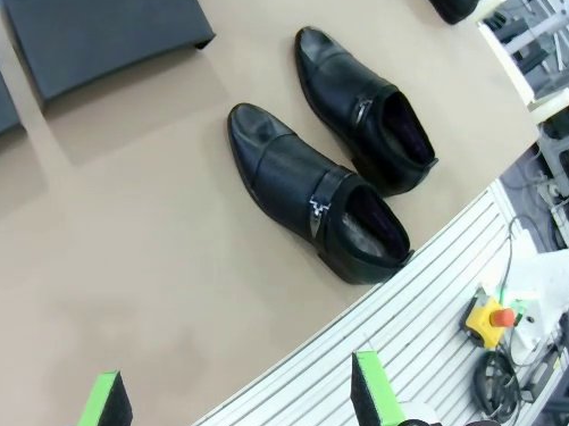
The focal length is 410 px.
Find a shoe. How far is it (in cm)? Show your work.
Position in the image: (306, 192)
Edge pixels: (227, 121), (399, 268)
Apparent span = sqrt((399 - 227)**2 + (268 - 121)**2) = 226 px
Actual span ~ 26.1 cm
Distance from the camera = focal length * actual span / apparent span = 410 * 26.1 / 226 = 47.3 cm
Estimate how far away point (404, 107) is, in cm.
47.6
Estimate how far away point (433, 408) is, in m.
0.69
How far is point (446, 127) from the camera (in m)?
0.61
